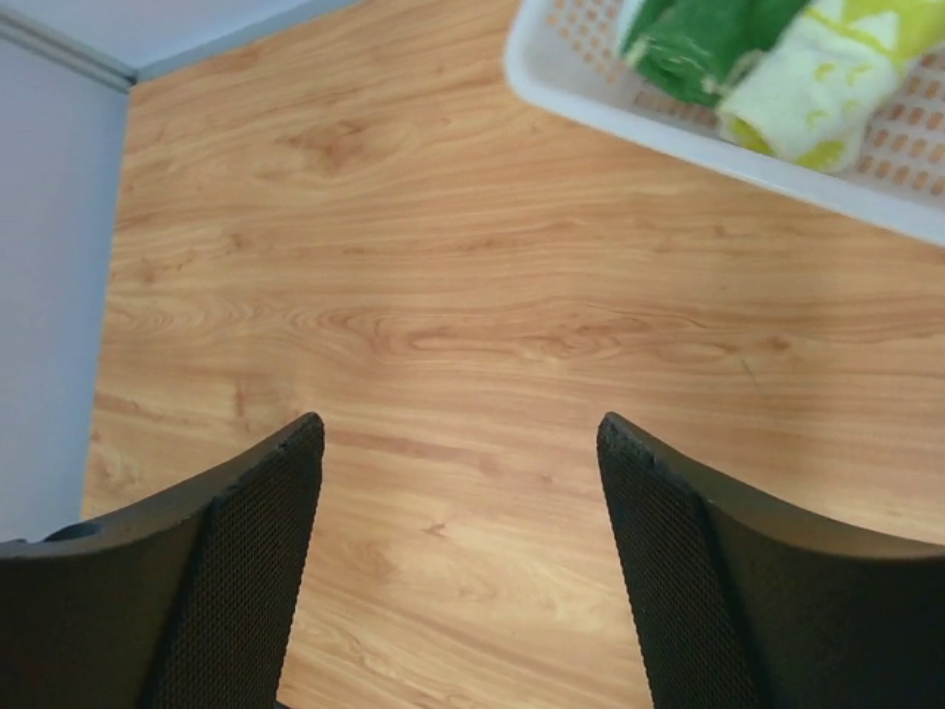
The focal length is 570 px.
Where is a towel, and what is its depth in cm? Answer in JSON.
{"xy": [802, 110], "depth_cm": 29.5}
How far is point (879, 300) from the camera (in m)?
0.324
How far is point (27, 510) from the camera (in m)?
0.770
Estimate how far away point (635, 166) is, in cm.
40.7
